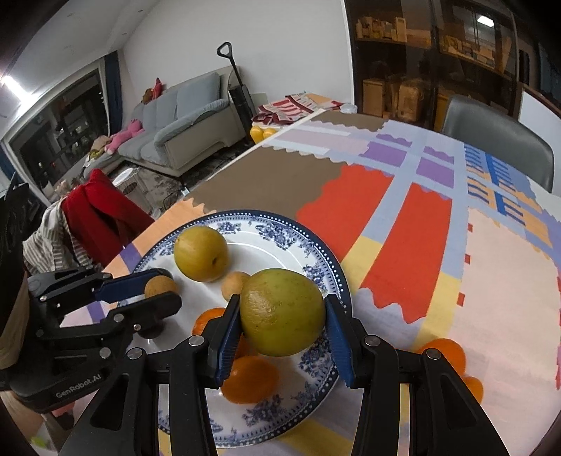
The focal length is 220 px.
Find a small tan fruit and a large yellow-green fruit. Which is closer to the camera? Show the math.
Small tan fruit: at (232, 284), depth ≈ 15.5 cm
Large yellow-green fruit: at (281, 304), depth ≈ 9.7 cm
Comparison: 9.7 < 15.5
Closer: large yellow-green fruit
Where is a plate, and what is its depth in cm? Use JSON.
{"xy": [262, 239], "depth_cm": 20.3}
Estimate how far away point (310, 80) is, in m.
1.240
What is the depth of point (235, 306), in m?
0.105
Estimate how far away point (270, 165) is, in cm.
31.2
